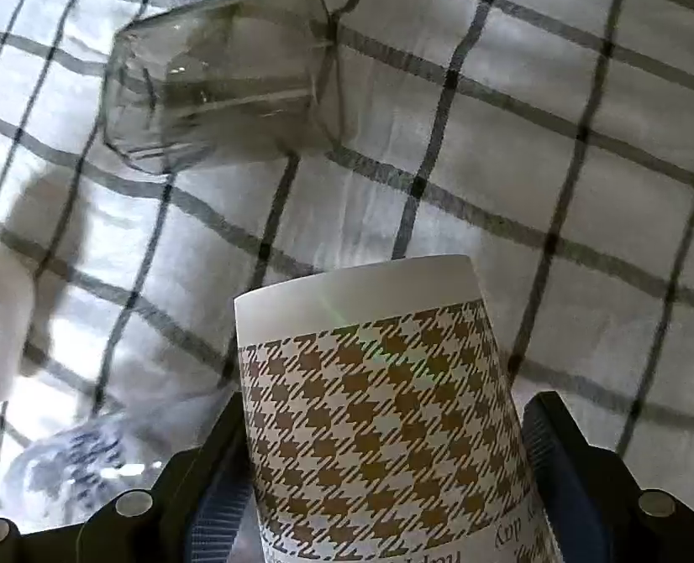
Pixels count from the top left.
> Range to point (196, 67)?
~18.3 cm
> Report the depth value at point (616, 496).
~7.2 cm
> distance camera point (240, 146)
~21.2 cm
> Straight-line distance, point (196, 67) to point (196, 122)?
~2.2 cm
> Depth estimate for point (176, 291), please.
~22.8 cm
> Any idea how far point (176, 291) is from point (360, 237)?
~8.8 cm
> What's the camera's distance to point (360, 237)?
~21.7 cm
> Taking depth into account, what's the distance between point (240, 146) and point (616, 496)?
~19.1 cm
